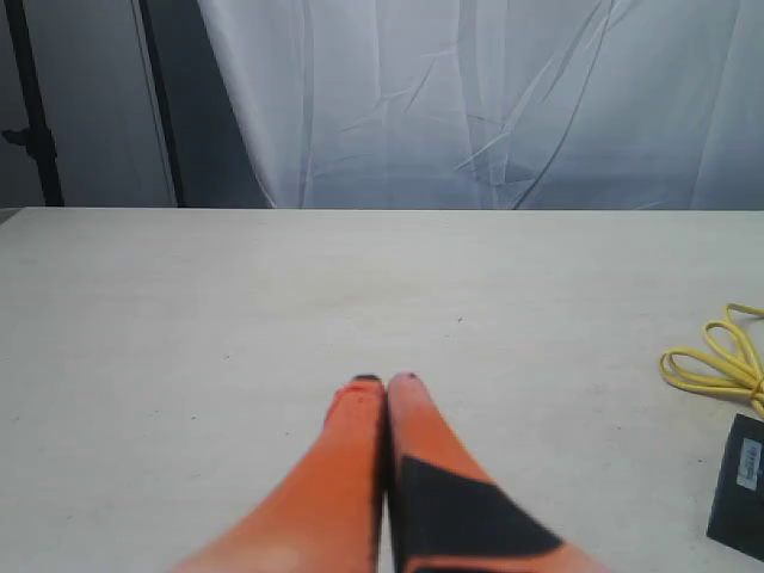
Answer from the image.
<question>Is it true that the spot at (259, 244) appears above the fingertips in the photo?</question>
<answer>Yes.</answer>
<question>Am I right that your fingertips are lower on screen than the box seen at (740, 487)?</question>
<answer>No.</answer>
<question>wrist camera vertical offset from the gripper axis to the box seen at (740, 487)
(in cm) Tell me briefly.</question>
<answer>13.9 cm down in the tool frame.</answer>
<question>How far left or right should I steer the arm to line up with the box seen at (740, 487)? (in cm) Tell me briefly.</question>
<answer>About 17.9 cm right.</answer>
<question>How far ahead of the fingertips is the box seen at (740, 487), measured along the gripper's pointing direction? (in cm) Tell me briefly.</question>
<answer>Roughly 13.7 cm.</answer>
